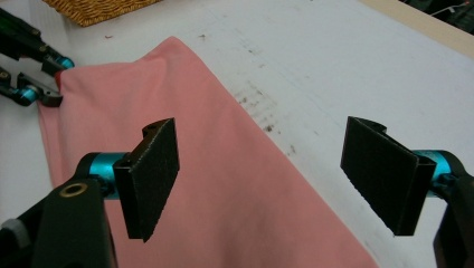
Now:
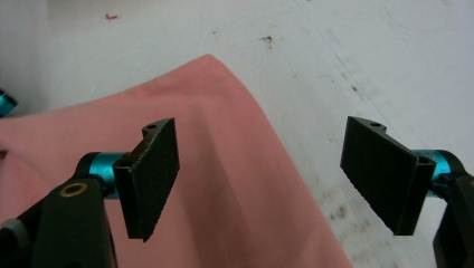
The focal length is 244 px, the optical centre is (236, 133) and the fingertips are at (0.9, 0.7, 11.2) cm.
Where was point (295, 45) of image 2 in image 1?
[218, 37]
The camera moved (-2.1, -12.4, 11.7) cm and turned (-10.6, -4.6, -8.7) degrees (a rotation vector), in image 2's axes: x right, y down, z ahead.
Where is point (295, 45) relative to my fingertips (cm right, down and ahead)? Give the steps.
In image 1: (218, 37)
Lens distortion: small
With the camera's turn undone = (218, 37) rotated by (10.6, 4.6, 8.7) degrees = (257, -20)
Parallax in y = -20 − 45 = -65 px
Pixels from centre = -20 − 133 = -153 px
Depth = (focal length × move down − pixels from centre × move ahead) ÷ parallax = (244 × (-12.4) − (-153) × 11.7) ÷ (-65) = (-3025.6 − (-1790.1)) ÷ (-65) = -1235.5 ÷ (-65) = 19.0 cm
Right of the camera = (x − centre x) × depth ÷ focal length = (295 − 236) × 19.0 ÷ 244 = 4.6 cm
Down from the camera = (y − centre y) × depth ÷ focal length = (45 − 133) × 19.0 ÷ 244 = -6.9 cm
Offset = (right, down, depth) − fingertips = (4.6, -6.9, 19.0) − (0.9, 0.7, 11.2) = (3.7, -7.6, 7.8) cm
Is that point where the fingertips would close? no
